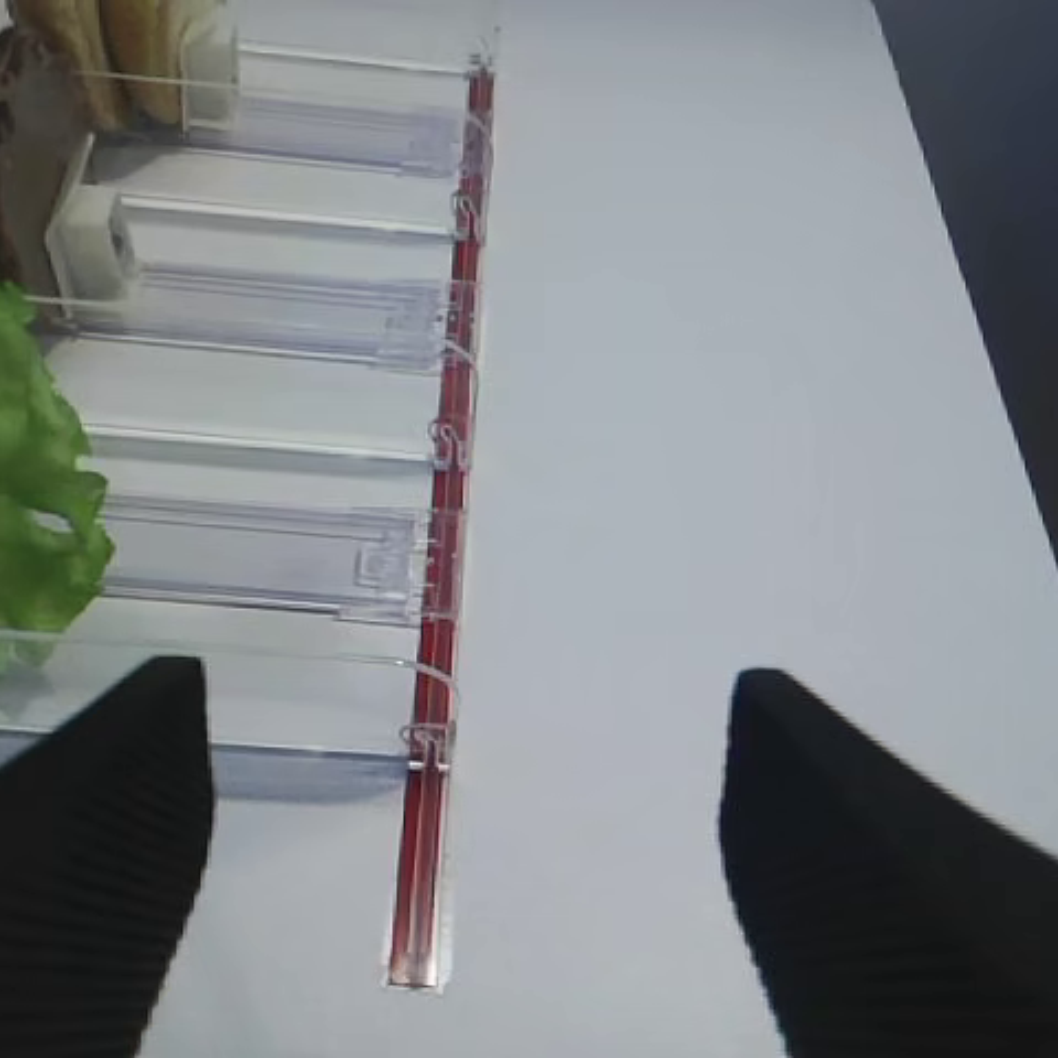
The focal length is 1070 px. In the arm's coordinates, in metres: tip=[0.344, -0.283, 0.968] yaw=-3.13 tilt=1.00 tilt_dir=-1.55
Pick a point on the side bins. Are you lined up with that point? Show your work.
Side bins: at (212, 552)
Spot straight below the gripper: (487, 1015)
Error right in the picture ≈ -0.084 m
Error up in the picture ≈ 0.130 m
Picture right, in the arm's axes = (cos(yaw), sin(yaw)) = (cos(-3.13), sin(-3.13)) = (-1.000, -0.012)
Picture up, in the arm's axes = (-sin(yaw), cos(yaw)) = (0.012, -1.000)
Move = error right * picture right + error up * picture up = -0.084 * (-1.000, -0.012) + 0.130 * (0.012, -1.000) = (0.086, -0.129) m
New position = tip + move = (0.344, -0.283) + (0.086, -0.129) = (0.430, -0.412) m
Length of the move = sqrt(0.086^2 + (-0.129)^2) = 0.155 m
Lined up (within 0.02 m)? 0.155 >= 0.02, so no
